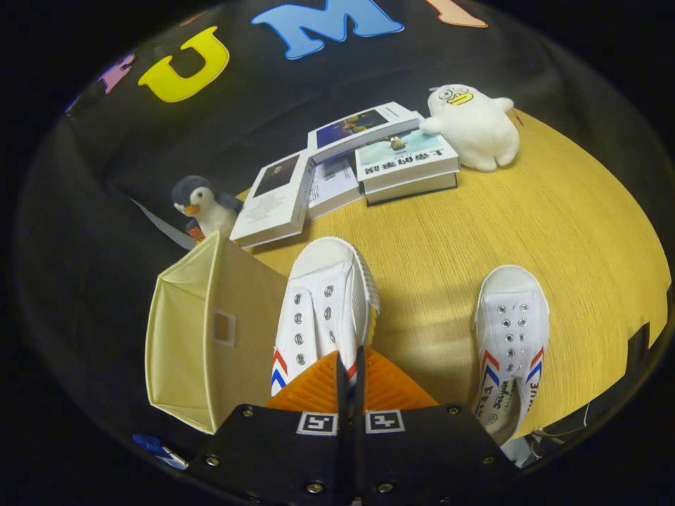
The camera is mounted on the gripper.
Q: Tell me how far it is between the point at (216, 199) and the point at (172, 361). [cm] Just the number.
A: 40.3
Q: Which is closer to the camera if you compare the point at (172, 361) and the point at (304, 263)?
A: point at (304, 263)
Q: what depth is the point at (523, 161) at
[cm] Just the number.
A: 30.2
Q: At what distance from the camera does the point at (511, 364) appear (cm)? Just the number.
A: 14.6
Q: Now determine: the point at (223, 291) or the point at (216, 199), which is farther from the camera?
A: point at (216, 199)
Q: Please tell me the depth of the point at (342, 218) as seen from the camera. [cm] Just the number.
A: 42.5
